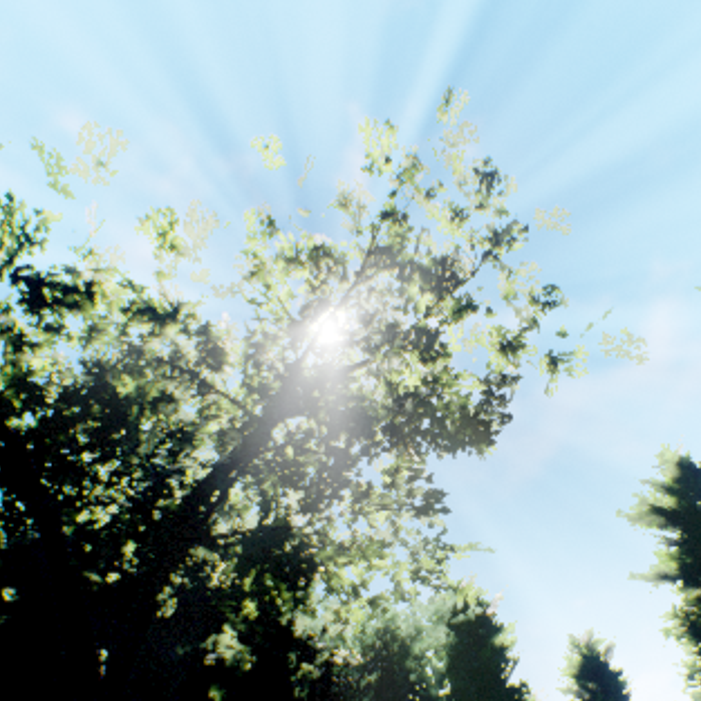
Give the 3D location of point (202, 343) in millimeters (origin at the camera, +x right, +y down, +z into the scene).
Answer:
(-2124, 6, 11421)

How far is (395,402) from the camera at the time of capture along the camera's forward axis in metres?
9.85

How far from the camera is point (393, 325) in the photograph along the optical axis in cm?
1079

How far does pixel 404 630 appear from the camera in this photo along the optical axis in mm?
38348

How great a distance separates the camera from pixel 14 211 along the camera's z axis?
33.4 ft

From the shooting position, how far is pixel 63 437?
12.2 metres

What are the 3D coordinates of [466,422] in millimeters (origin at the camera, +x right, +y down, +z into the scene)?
(1567, 980, 9405)

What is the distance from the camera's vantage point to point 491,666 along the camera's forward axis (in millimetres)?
36539

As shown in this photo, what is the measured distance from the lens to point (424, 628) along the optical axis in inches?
1373

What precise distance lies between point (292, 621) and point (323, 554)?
96.1 ft

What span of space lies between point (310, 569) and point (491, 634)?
34.7m

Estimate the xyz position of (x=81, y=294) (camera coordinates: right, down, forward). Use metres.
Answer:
(-3.63, -0.64, 11.02)

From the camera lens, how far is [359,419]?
9007 mm

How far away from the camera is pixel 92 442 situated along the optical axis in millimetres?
13429
